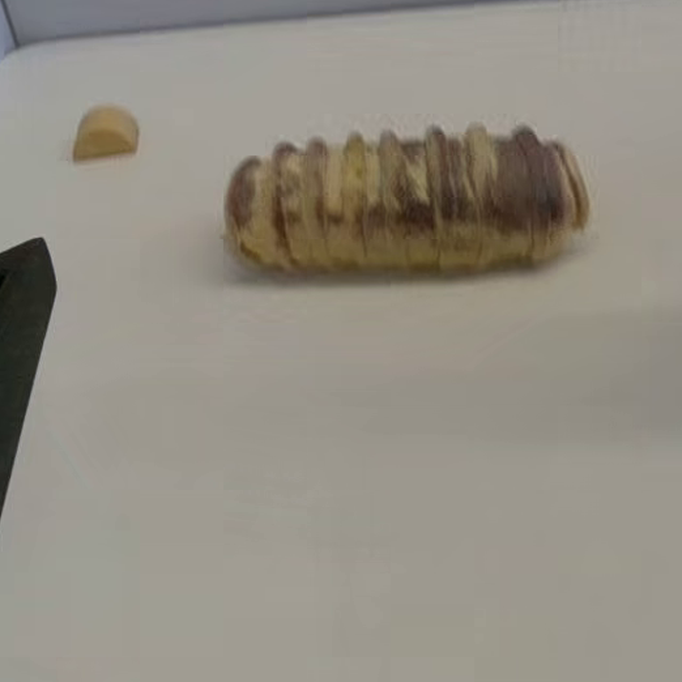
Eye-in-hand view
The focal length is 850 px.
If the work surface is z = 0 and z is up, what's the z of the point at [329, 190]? 3.9 centimetres
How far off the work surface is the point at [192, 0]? 2.0 centimetres
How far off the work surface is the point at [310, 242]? 2.1 centimetres
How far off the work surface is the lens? 22.1 centimetres
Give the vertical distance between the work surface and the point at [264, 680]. 0.0 centimetres
